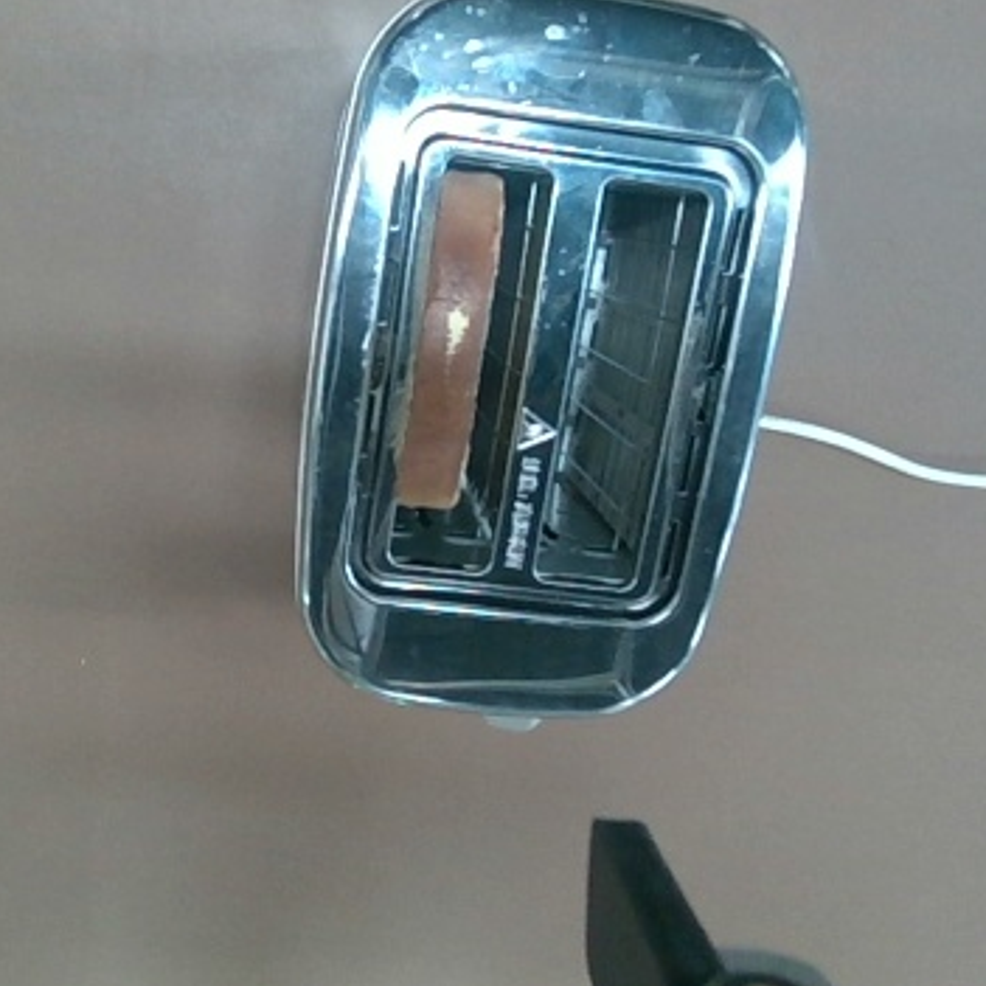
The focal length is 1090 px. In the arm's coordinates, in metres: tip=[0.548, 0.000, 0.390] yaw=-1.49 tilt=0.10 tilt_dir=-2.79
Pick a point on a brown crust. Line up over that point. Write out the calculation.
Brown crust: at (467, 226)
Going straight down, the gripper lands at: (298, 490)
Error right in the image ≈ 0.051 m
Error up in the image ≈ 0.089 m
Image right, in the arm's axes = (cos(yaw), sin(yaw)) = (cos(-1.49), sin(-1.49)) = (0.081, -0.997)
Image up, in the arm's axes = (-sin(yaw), cos(yaw)) = (0.997, 0.081)
Move = error right × image right + error up × image up = 0.051 × (0.081, -0.997) + 0.089 × (0.997, 0.081) = (0.093, -0.044) m
Target = tip + move = (0.548, 0.000) + (0.093, -0.044) = (0.641, -0.044) m
Length of the move = √(0.093² + (-0.044)²) = 0.103 m
Lined up before moving (within 0.02 m)? 0.103 ≥ 0.02, so no
